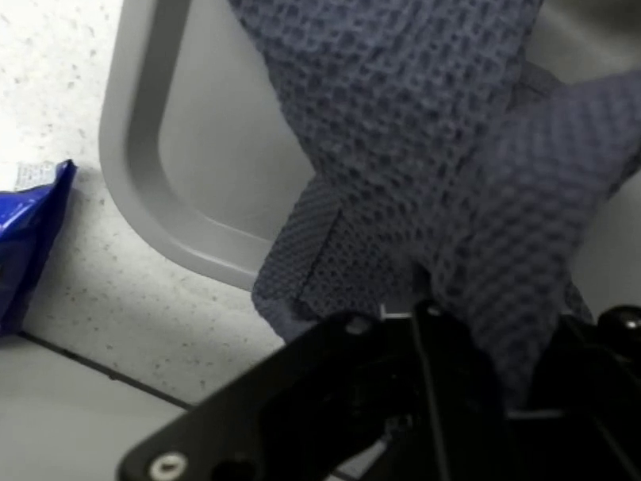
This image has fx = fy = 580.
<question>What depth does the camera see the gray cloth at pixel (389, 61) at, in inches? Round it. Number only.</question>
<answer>5</answer>
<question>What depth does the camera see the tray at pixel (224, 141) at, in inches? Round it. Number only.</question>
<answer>10</answer>
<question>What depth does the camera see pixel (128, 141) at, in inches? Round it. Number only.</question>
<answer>10</answer>
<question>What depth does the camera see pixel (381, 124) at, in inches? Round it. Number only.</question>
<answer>5</answer>
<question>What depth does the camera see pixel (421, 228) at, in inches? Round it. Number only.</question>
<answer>5</answer>
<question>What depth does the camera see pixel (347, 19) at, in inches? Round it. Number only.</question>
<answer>5</answer>
